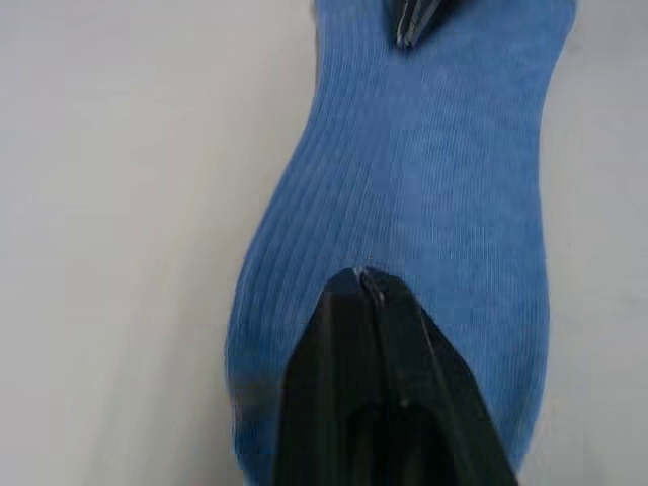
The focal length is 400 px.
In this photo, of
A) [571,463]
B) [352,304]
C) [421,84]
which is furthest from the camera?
[421,84]

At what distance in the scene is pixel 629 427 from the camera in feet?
0.313

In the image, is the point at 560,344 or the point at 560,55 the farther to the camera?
the point at 560,55

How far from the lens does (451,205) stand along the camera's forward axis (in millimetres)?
115

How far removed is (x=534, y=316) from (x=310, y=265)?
0.196 ft

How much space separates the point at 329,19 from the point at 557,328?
14.0 cm

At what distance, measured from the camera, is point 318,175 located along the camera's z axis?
0.121 metres

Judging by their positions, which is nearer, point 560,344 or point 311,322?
point 311,322

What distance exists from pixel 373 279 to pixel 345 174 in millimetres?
46

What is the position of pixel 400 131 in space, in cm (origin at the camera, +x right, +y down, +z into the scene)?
(2.4, -3.5, 12.8)

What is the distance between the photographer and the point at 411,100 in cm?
13.6

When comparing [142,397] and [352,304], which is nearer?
[352,304]

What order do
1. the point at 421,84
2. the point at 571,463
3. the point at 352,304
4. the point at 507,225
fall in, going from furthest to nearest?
the point at 421,84 → the point at 507,225 → the point at 571,463 → the point at 352,304

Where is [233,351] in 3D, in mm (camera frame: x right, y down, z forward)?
(-24, 29, 104)

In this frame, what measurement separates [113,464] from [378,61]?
0.152m

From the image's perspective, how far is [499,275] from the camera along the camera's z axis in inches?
4.15

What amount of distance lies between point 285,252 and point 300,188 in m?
0.021

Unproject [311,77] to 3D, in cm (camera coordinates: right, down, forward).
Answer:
(-0.5, -6.5, 16.0)

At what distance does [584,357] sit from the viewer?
102mm

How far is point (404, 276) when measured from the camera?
0.350 feet

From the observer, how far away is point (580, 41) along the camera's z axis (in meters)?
0.154

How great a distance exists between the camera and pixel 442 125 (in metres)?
0.130

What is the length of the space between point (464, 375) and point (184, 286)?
3.55 inches
